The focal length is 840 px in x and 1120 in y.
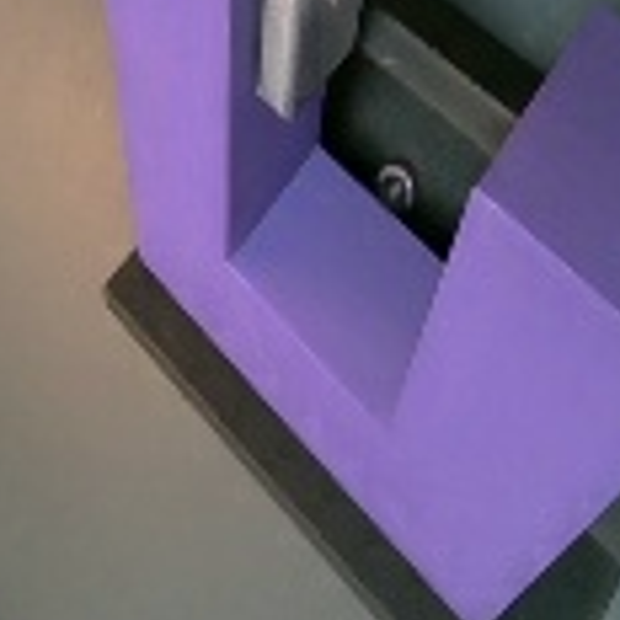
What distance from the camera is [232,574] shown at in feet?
0.826

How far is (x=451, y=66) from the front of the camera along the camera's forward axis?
0.149m

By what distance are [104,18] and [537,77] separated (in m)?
0.124

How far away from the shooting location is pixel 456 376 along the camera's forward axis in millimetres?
135

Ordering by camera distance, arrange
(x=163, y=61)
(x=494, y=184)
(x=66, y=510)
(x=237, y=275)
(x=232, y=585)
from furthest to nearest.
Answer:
(x=66, y=510) → (x=232, y=585) → (x=237, y=275) → (x=163, y=61) → (x=494, y=184)

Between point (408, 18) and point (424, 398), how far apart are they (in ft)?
0.175

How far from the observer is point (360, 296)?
6.85 inches

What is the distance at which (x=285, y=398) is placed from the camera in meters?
0.190

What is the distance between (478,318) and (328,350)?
5.2 centimetres

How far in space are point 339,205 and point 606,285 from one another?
8.4cm

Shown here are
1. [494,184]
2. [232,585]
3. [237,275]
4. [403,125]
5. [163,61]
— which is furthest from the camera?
[232,585]

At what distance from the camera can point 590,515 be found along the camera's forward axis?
131 mm

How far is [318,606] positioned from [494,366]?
12.9 cm

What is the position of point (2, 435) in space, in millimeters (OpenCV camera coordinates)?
(-107, 34, 286)

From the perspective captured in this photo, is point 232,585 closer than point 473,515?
No

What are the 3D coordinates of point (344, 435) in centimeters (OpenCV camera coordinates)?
(0.7, 1.9, 17.9)

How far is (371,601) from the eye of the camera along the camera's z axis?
0.190 meters

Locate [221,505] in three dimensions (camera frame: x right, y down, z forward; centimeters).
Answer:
(-2.6, 4.2, 24.9)

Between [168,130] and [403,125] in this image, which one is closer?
[168,130]

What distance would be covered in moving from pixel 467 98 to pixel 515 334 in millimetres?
43

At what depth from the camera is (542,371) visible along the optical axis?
0.119 metres

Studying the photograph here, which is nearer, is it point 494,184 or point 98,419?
point 494,184

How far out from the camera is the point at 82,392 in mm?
266
